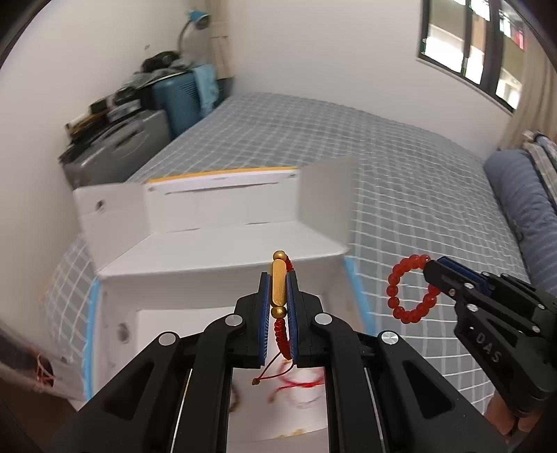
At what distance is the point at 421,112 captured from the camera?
31.33 inches

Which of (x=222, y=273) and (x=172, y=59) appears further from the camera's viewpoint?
(x=172, y=59)

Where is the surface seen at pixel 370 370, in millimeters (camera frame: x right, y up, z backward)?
(36, -55, -64)

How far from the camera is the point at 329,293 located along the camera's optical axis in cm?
31.1

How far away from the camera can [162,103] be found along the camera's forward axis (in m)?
0.690

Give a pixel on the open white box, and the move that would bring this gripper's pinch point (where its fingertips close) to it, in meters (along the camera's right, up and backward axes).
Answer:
[222, 216], offset (-0.114, 0.062, -0.308)

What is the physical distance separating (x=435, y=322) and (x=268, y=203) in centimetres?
41.8

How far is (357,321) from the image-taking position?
218mm

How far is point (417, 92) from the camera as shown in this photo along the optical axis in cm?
73.9

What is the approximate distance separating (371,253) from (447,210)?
1.285 ft

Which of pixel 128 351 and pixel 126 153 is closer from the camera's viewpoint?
pixel 128 351

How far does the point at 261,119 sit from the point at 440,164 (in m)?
0.815

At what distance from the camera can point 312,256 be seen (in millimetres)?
247

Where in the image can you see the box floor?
(280, 414)

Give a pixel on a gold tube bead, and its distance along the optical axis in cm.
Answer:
(280, 288), 11.4 cm

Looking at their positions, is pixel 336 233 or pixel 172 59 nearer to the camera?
pixel 336 233

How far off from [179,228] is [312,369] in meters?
0.370

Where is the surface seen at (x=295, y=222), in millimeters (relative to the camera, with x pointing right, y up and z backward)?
(39, 14, -453)

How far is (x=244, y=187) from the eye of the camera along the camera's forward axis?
1.426 feet

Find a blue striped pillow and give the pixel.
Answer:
(522, 208)

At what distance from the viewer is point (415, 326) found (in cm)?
29.0
